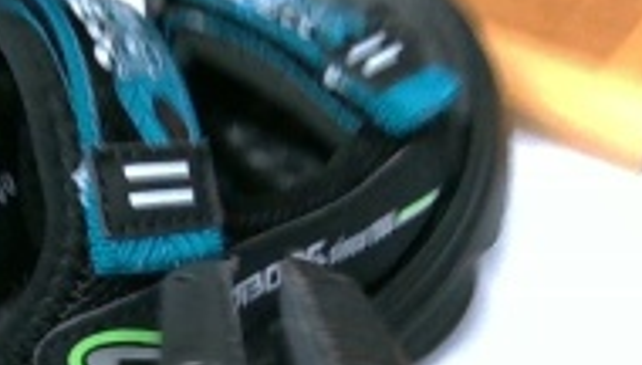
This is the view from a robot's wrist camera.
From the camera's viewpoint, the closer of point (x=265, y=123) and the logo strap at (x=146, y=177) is the logo strap at (x=146, y=177).
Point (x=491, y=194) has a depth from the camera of 0.159 meters.
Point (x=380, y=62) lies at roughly 0.147 meters from the camera.
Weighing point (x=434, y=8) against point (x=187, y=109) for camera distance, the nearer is point (x=187, y=109).
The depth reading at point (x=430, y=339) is 0.157 meters.
